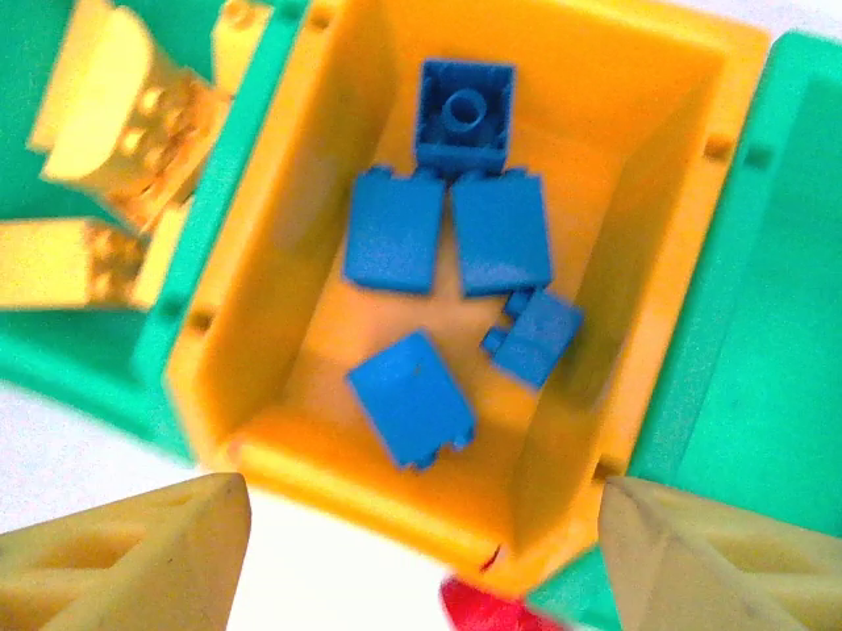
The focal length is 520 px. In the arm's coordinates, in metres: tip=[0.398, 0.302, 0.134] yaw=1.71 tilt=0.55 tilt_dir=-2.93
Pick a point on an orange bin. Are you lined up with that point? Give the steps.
Orange bin: pixel (330, 158)
Spot straight below the gripper: (435, 434)
Offset right in the image ≈ -0.035 m
Offset up in the image ≈ 0.091 m
Image right, in the arm's axes = (cos(yaw), sin(yaw)) = (cos(1.71), sin(1.71)) = (-0.139, 0.990)
Image up, in the arm's axes = (-sin(yaw), cos(yaw)) = (-0.990, -0.139)
Move = offset right · image right + offset up · image up = -0.035 · (-0.139, 0.990) + 0.091 · (-0.990, -0.139) = (-0.085, -0.047) m
Target = tip + move = (0.398, 0.302) + (-0.085, -0.047) = (0.313, 0.255) m
Length of the move = √((-0.085)² + (-0.047)²) = 0.097 m
Lined up (within 0.02 m)? 0.097 ≥ 0.02, so no
